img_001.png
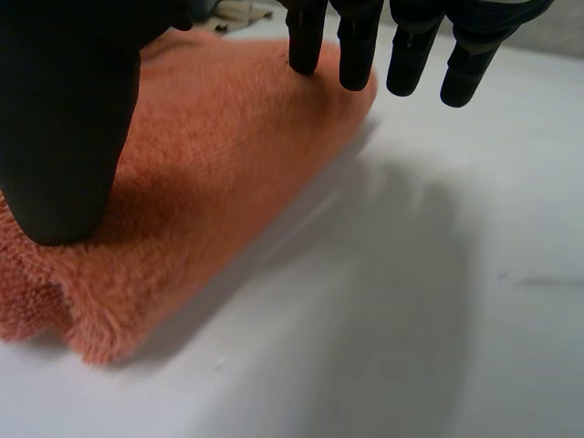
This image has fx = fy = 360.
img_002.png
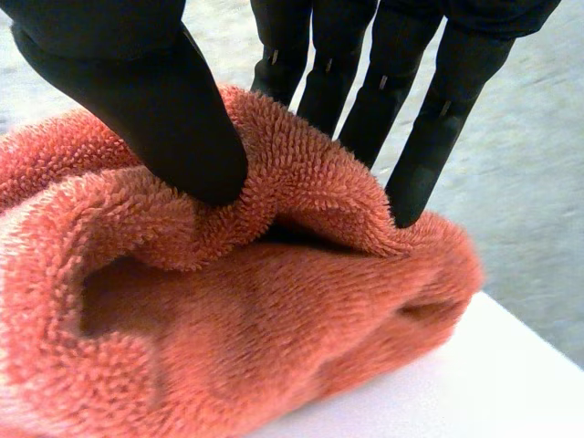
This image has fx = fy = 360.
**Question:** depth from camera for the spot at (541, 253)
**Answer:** 61.0 centimeters

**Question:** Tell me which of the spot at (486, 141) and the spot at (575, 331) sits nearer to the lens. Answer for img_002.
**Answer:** the spot at (486, 141)

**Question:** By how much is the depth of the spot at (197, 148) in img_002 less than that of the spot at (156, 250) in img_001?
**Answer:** 4.5 centimeters

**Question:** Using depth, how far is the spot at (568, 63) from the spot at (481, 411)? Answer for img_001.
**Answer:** 54.7 centimeters

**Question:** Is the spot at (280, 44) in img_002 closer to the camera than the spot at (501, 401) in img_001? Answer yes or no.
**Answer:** no

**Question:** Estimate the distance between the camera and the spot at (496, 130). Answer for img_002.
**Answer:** 53.5 centimeters

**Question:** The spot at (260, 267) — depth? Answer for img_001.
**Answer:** 14.7 centimeters

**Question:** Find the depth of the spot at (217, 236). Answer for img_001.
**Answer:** 13.9 centimeters

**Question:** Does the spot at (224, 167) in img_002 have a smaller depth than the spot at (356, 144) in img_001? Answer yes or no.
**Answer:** yes

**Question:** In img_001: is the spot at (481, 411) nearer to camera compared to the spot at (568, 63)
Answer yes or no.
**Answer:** yes

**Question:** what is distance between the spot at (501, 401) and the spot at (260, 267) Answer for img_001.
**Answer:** 9.2 centimeters

